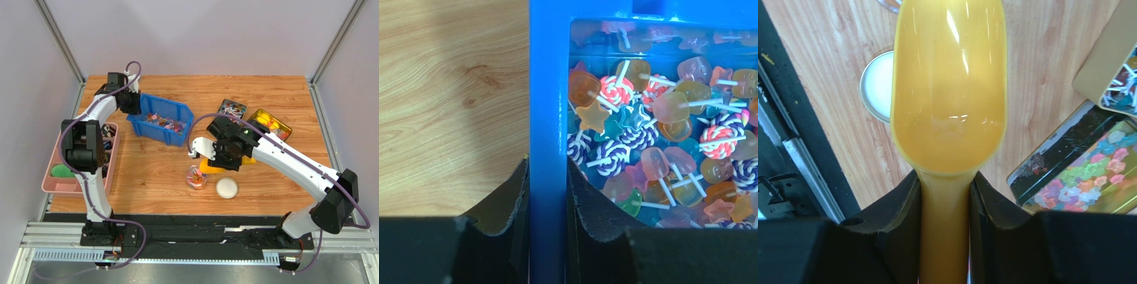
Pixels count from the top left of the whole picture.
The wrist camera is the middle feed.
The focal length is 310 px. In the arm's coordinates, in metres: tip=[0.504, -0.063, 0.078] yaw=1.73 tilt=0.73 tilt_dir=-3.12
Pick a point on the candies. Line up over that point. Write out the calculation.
Candies: at (683, 135)
Going straight down, the gripper lands at: (537, 137)
Gap right in the image ≈ 0.099 m
Gap up in the image ≈ 0.003 m
Image right, in the arm's axes = (cos(yaw), sin(yaw)) = (cos(1.73), sin(1.73)) = (-0.159, 0.987)
Image up, in the arm's axes = (-sin(yaw), cos(yaw)) = (-0.987, -0.159)
Move = gap right × image right + gap up × image up = 0.099 × (-0.159, 0.987) + 0.003 × (-0.987, -0.159) = (-0.019, 0.097) m
New position = tip + move = (0.504, -0.063) + (-0.019, 0.097) = (0.485, 0.034) m
Length of the move = √((-0.019)² + 0.097²) = 0.099 m
Lined up already (within 0.02 m)? 0.099 ≥ 0.02, so no
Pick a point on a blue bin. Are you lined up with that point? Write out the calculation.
Blue bin: at (683, 4)
Going straight down, the gripper lands at: (537, 137)
Gap right in the image ≈ 0.041 m
Gap up in the image ≈ 0.066 m
Image right, in the arm's axes = (cos(yaw), sin(yaw)) = (cos(1.73), sin(1.73)) = (-0.159, 0.987)
Image up, in the arm's axes = (-sin(yaw), cos(yaw)) = (-0.987, -0.159)
Move = gap right × image right + gap up × image up = 0.041 × (-0.159, 0.987) + 0.066 × (-0.987, -0.159) = (-0.072, 0.030) m
New position = tip + move = (0.504, -0.063) + (-0.072, 0.030) = (0.432, -0.033) m
Length of the move = √((-0.072)² + 0.030²) = 0.078 m
Lined up (within 0.02 m)? 0.078 ≥ 0.02, so no
